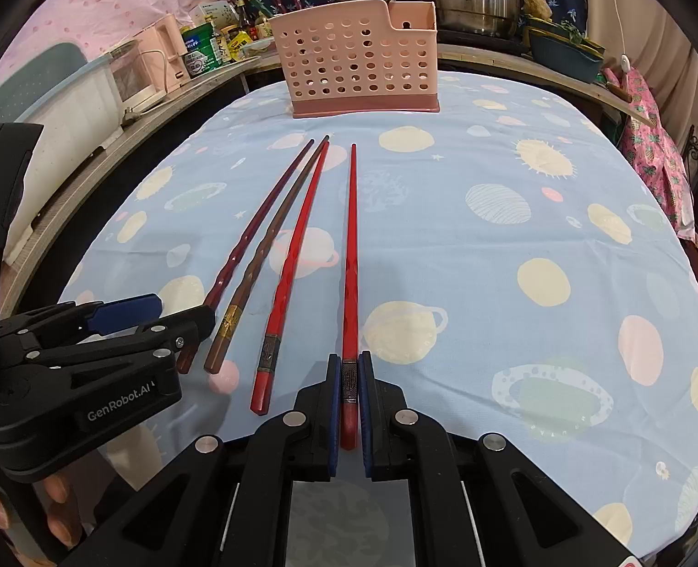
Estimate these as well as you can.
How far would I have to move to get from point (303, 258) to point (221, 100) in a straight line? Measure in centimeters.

64.7 centimeters

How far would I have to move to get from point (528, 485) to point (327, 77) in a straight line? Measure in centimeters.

36.9 centimeters

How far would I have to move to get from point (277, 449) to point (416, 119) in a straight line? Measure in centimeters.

31.6 centimeters

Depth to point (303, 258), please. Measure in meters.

0.171 meters

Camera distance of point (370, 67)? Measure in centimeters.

24.9 centimeters

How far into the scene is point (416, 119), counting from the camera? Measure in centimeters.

26.7 centimeters

